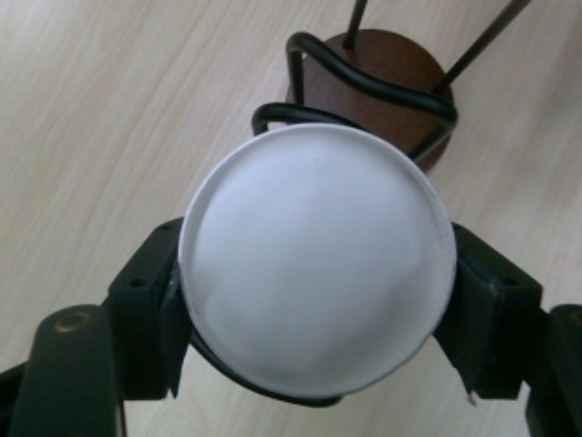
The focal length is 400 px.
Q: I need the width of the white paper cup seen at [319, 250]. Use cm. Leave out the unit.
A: 5.6
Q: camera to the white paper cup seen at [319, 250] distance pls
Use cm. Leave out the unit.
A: 8.2
